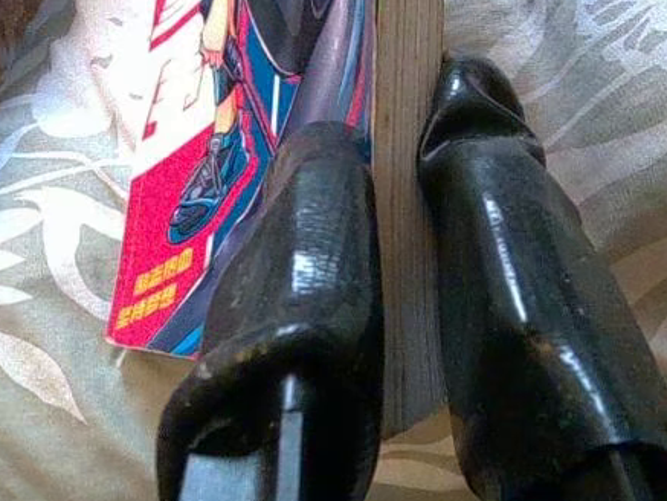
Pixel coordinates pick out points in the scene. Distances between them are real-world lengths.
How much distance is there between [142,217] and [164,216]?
1.3 centimetres

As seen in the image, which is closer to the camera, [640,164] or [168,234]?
[640,164]

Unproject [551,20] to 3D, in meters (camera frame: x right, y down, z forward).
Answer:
(0.060, -0.063, 0.160)

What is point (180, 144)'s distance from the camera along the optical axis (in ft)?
0.618

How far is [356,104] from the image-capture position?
0.092 metres

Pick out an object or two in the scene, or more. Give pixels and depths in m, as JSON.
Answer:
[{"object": "book", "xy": [411, 23], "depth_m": 0.092}]

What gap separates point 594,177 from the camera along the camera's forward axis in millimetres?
147

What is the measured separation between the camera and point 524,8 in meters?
0.164

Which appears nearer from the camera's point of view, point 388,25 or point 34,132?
point 388,25

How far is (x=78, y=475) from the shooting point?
0.185m

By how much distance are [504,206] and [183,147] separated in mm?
138

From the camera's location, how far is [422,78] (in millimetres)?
91

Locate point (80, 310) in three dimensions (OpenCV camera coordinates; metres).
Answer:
(-0.076, 0.018, 0.193)

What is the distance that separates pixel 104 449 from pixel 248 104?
0.345 ft

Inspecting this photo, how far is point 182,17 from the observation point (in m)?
0.199

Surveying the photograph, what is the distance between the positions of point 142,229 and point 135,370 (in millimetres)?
43

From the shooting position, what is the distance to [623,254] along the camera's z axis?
147 millimetres

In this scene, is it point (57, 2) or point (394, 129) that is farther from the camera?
point (57, 2)
